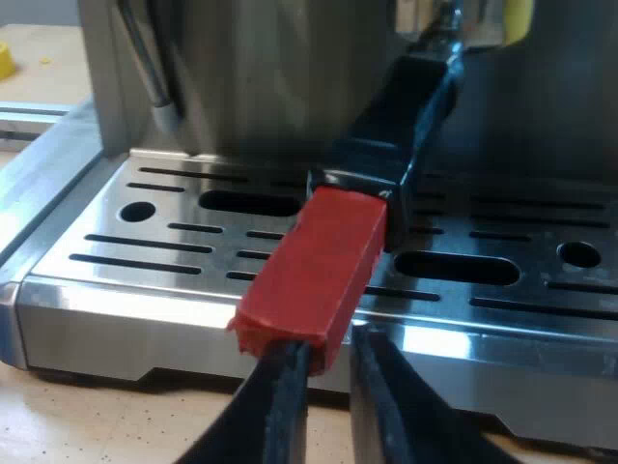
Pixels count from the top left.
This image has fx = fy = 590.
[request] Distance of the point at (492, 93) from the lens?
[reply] 30.1 cm
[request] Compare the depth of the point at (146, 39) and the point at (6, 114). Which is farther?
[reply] the point at (6, 114)
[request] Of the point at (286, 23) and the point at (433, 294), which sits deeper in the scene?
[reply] the point at (286, 23)
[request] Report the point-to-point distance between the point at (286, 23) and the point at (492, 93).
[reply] 11.1 cm
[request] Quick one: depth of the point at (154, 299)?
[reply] 26.2 cm
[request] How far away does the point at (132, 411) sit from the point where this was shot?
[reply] 28.1 cm
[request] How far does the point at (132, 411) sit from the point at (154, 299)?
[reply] 6.0 cm
